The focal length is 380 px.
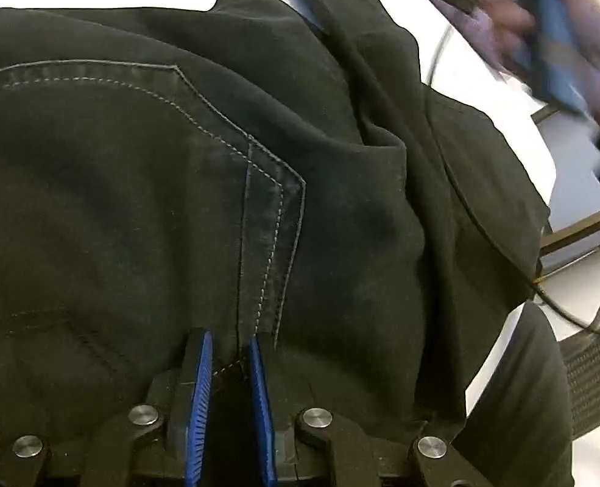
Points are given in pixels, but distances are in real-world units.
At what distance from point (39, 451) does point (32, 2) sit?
0.269 m

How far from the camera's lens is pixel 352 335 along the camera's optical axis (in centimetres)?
16.2

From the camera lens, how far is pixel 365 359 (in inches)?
6.41

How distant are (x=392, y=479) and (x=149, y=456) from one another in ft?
0.186

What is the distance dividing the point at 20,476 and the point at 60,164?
10.1 cm

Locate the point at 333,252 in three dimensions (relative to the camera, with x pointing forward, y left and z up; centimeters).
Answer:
(16.7, -1.5, -0.4)

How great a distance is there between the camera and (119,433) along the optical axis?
73 mm

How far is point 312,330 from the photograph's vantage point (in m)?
0.160

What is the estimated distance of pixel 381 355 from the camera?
0.165 meters

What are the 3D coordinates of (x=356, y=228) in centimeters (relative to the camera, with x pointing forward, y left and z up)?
(16.9, -2.6, 0.7)

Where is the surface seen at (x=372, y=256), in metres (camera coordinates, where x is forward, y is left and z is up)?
(0.170, -0.033, -0.006)

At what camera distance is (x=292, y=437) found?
0.082m

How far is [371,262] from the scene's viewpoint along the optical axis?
0.170 m

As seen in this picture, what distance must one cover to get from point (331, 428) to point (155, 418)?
4.3 centimetres

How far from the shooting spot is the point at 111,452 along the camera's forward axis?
0.066 m

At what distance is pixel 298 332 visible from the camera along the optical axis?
0.519ft
